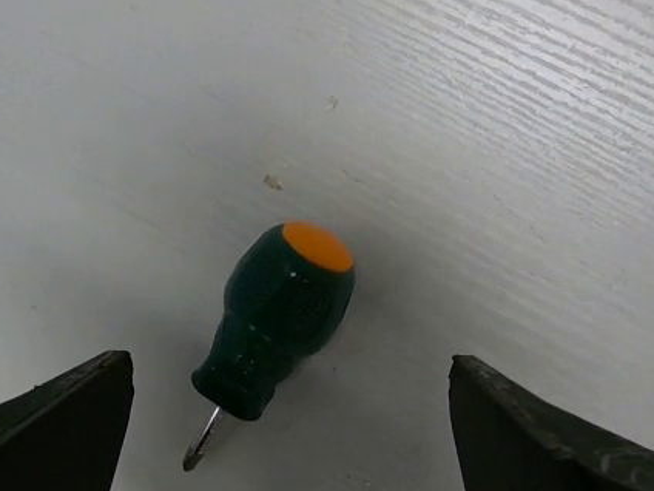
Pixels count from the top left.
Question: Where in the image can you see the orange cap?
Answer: (318, 246)

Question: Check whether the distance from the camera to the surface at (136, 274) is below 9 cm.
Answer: nope

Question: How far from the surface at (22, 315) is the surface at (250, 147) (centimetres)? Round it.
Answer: 10

